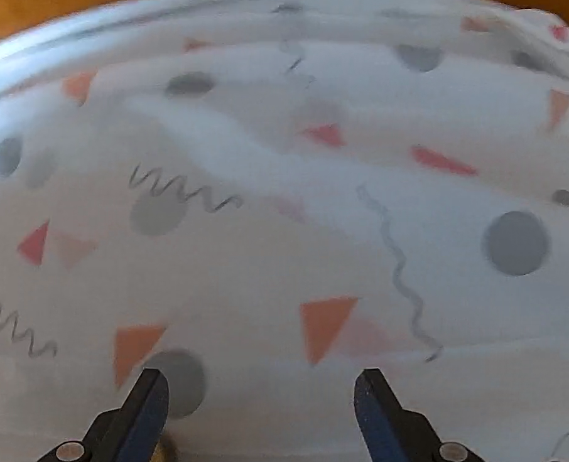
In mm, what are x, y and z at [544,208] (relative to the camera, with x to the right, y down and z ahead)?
(114, -13, 141)

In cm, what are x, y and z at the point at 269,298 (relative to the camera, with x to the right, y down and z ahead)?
(-0.7, 3.0, 17.0)

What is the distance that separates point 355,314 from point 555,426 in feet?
0.374

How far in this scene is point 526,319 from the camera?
153 millimetres

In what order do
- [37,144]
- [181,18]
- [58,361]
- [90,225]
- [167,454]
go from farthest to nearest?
[181,18] > [37,144] > [90,225] > [58,361] > [167,454]

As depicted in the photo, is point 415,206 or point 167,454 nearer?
point 167,454

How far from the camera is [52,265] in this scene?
185 mm

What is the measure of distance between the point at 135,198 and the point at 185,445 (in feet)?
0.433

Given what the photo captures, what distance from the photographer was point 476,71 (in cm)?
20.1

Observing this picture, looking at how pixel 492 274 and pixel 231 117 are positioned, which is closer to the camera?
pixel 492 274

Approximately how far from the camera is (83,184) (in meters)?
0.211

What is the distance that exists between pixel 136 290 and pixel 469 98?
0.708ft

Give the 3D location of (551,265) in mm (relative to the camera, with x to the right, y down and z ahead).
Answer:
(120, 12, 143)

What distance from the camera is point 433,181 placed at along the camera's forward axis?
16.0 cm

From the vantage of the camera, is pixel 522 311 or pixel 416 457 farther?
pixel 522 311

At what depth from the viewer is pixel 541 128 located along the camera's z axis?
8.11 inches

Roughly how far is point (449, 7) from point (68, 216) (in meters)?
0.329

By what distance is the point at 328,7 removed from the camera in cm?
27.3

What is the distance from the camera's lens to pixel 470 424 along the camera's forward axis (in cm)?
13.5

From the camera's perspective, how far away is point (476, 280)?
0.162 meters

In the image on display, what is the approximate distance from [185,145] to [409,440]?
0.614ft

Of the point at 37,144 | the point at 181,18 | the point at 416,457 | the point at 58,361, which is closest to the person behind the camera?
the point at 416,457

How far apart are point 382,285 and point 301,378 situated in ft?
0.182
